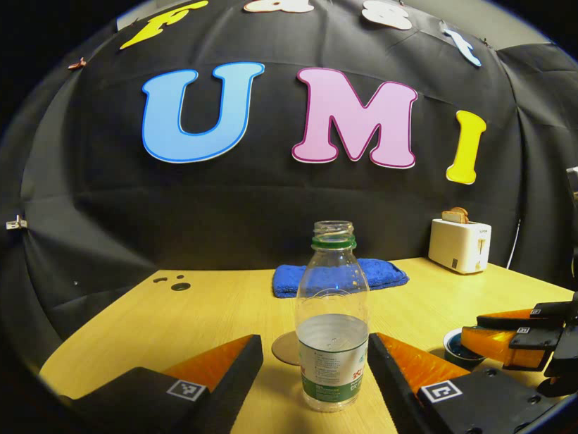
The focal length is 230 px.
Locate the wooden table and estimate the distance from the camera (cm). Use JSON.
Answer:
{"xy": [205, 315], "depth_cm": 39.7}

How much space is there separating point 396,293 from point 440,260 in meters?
0.29

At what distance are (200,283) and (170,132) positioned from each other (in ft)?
1.45

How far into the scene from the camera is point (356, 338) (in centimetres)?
13.9

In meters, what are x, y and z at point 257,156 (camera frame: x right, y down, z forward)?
(-0.078, -0.163, 0.526)

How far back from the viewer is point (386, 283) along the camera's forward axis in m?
0.50

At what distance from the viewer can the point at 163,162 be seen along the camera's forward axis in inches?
19.46

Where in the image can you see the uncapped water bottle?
(331, 330)

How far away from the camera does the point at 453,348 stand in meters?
0.18

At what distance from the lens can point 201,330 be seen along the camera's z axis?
345 mm

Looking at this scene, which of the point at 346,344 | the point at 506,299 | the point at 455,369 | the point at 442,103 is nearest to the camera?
the point at 455,369

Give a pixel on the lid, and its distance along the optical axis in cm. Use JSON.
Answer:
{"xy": [462, 353], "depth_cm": 16.2}

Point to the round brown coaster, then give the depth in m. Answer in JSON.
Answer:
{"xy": [284, 349], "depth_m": 0.295}

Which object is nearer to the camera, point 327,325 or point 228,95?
point 327,325

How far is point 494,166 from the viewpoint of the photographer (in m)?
0.58

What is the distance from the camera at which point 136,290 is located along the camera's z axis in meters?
0.48

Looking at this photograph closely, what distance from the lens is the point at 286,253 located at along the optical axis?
0.63 m

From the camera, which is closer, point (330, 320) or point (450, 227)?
point (330, 320)

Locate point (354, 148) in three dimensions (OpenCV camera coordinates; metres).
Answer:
(0.160, -0.202, 0.542)

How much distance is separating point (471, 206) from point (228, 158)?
32.16 inches
